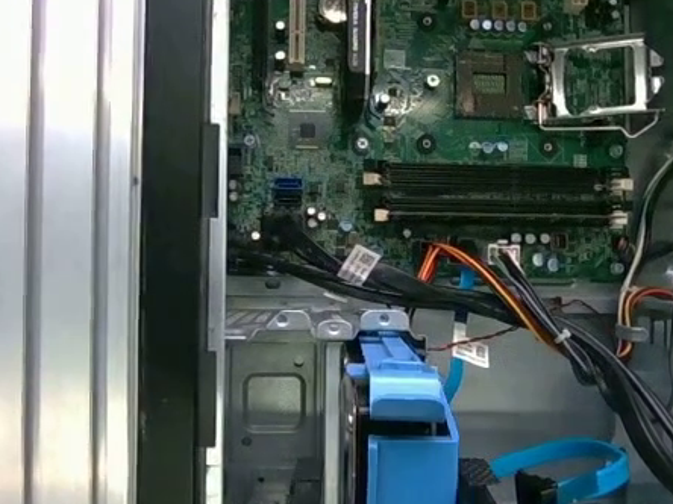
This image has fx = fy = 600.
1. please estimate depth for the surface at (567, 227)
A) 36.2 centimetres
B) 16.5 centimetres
A)
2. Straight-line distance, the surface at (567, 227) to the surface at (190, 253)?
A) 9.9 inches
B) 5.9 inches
A)
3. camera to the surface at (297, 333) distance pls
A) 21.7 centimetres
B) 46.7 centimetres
A)
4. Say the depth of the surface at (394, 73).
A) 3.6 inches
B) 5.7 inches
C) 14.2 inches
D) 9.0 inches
C)
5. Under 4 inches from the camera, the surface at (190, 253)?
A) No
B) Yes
A)
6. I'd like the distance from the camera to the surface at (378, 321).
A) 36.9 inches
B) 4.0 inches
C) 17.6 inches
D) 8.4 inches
D)
